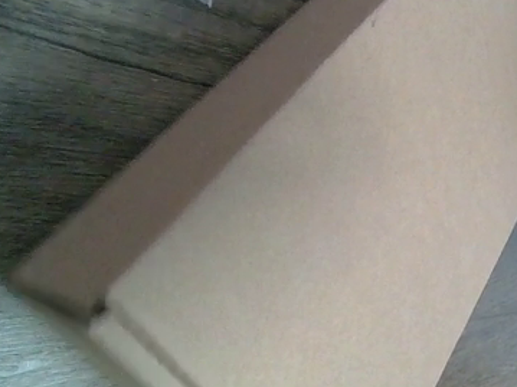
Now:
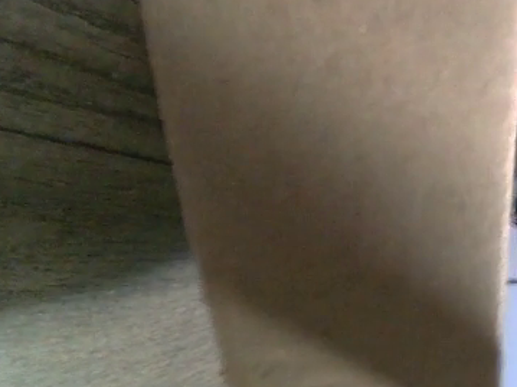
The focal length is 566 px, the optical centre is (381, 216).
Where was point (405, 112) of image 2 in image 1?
moved
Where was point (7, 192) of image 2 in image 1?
hidden
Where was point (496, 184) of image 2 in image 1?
moved
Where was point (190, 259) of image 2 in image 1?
hidden
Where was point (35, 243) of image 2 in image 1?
hidden
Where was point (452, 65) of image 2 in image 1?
moved
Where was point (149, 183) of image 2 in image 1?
hidden
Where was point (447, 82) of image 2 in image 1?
moved
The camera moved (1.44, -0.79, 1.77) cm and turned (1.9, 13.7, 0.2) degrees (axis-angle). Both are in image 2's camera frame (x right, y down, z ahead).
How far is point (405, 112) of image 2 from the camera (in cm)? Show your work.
In image 1: it moved, so can't triangulate
Estimated depth ≈ 6.3 cm
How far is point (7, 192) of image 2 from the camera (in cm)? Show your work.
In image 1: hidden, so can't triangulate
Estimated depth ≈ 13.4 cm
